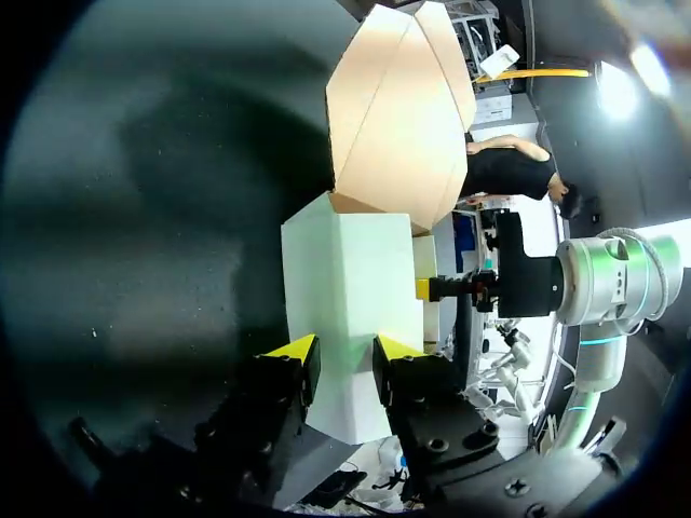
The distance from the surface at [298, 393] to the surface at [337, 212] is 3.4 inches.
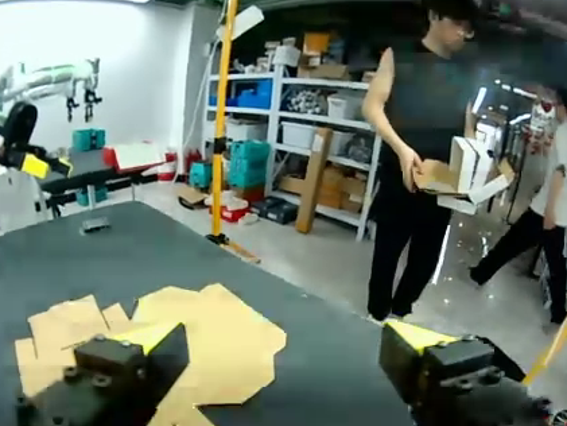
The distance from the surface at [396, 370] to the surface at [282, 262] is 80.2 inches.
